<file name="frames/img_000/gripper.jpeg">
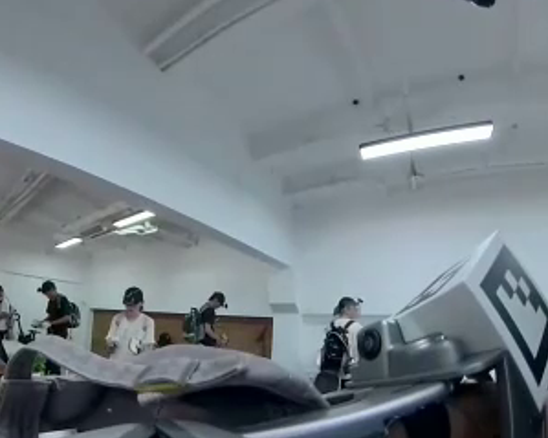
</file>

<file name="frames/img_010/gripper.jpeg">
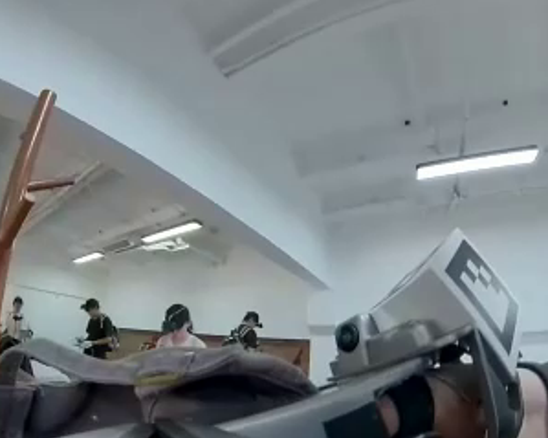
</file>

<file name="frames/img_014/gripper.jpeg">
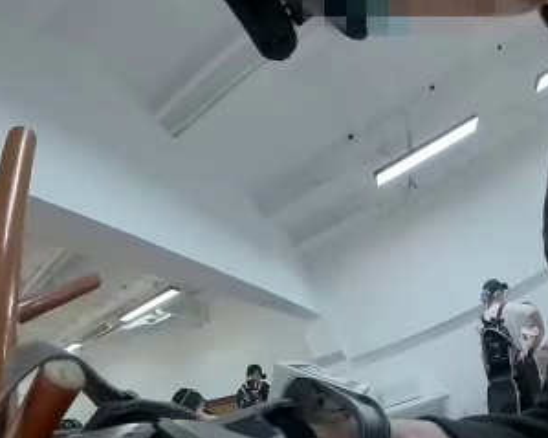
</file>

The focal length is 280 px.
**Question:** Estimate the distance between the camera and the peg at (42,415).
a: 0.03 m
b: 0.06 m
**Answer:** b

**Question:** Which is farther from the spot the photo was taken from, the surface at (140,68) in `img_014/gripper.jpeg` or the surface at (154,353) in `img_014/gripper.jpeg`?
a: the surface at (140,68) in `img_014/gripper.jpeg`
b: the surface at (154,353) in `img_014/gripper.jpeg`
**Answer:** b

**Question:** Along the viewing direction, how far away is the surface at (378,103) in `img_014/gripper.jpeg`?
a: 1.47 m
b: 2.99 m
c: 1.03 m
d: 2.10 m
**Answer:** b

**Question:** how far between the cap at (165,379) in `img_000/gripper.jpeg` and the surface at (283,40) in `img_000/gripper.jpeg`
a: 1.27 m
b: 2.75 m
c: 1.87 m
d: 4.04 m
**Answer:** b

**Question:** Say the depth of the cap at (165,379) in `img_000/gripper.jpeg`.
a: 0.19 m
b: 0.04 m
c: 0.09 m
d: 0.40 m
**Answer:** c

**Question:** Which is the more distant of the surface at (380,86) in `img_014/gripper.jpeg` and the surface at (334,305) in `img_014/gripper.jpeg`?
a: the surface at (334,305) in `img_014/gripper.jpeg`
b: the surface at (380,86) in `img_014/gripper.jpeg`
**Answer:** a

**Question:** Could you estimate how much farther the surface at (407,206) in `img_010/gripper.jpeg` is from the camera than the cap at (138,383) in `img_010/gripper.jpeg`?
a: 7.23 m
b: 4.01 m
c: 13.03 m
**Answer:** b

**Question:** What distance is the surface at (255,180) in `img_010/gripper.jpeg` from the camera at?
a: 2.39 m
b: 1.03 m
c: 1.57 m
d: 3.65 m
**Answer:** a

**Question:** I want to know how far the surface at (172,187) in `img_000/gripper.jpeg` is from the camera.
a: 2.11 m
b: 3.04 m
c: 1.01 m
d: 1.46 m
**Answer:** a

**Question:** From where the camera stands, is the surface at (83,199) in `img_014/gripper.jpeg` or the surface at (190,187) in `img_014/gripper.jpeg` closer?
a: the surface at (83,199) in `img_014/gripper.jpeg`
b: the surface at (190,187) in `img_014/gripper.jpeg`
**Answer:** a

